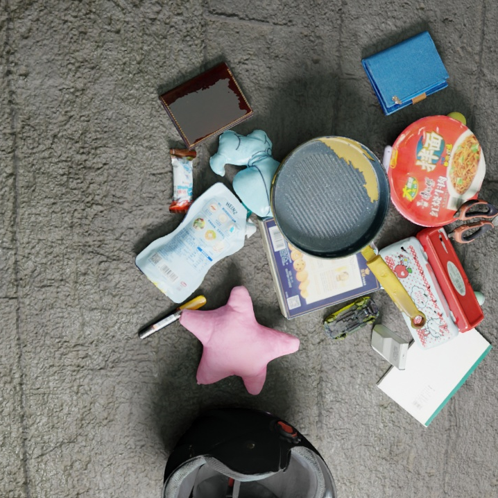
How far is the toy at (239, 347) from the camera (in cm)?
106.2
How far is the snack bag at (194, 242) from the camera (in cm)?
102.8
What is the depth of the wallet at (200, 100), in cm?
100.8
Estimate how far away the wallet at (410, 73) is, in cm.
110.2
